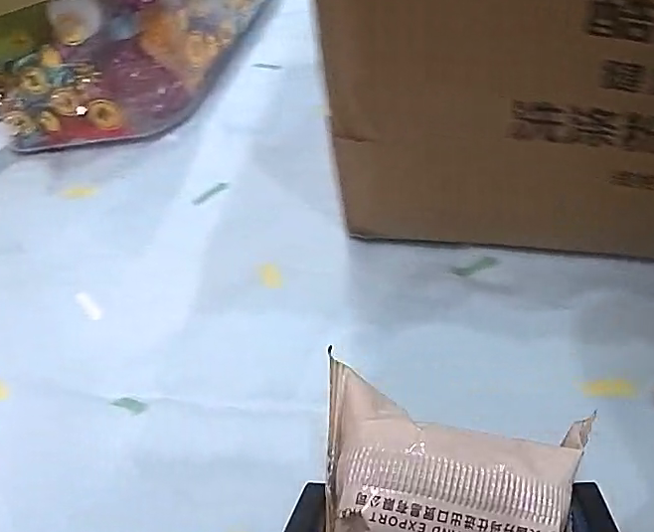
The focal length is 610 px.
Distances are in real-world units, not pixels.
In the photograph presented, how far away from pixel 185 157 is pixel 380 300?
12.3 centimetres

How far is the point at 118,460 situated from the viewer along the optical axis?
17.0 centimetres

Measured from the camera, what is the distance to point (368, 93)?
6.36 inches

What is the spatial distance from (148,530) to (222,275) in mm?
90

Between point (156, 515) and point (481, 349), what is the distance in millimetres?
105

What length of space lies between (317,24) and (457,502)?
11.8 cm

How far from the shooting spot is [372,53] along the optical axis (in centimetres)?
15.1

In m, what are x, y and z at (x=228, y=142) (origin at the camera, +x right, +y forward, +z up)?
(-0.045, 0.265, 0.054)

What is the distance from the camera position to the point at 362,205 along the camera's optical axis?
0.638ft

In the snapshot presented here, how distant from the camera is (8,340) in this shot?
0.211 meters

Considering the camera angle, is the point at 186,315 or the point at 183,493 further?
the point at 186,315

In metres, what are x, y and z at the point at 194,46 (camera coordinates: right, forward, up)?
(-0.067, 0.280, 0.106)

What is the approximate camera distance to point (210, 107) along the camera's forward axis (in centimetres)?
28.8

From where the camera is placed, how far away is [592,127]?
15.1 cm

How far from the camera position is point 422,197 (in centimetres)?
18.6

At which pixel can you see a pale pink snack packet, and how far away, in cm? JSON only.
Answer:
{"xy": [450, 514], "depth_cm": 9.3}

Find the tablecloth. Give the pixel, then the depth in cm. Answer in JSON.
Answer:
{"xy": [58, 415], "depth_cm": 18.4}

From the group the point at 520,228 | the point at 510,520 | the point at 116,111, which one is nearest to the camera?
the point at 510,520
